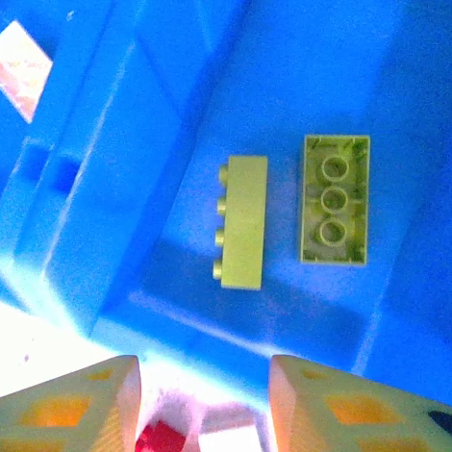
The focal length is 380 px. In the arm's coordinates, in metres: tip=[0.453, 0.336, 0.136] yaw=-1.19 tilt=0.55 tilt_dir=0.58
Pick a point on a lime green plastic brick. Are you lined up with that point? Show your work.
Lime green plastic brick: pixel (337, 159)
Where the gripper would land: (229, 313)
Gap right in the picture ~ 0.056 m
Gap up in the picture ~ 0.079 m
Picture right, in the arm's axes = (cos(yaw), sin(yaw)) = (cos(-1.19), sin(-1.19)) = (0.372, -0.928)
Picture up, in the arm's axes = (-sin(yaw), cos(yaw)) = (0.928, 0.372)
Move = gap right * picture right + gap up * picture up = 0.056 * (0.372, -0.928) + 0.079 * (0.928, 0.372) = (0.094, -0.023) m
Target = tip + move = (0.453, 0.336) + (0.094, -0.023) = (0.547, 0.313) m
Distance to move = sqrt(0.094**2 + (-0.023)**2) = 0.097 m
Lined up (within 0.02 m)? 0.097 >= 0.02, so no
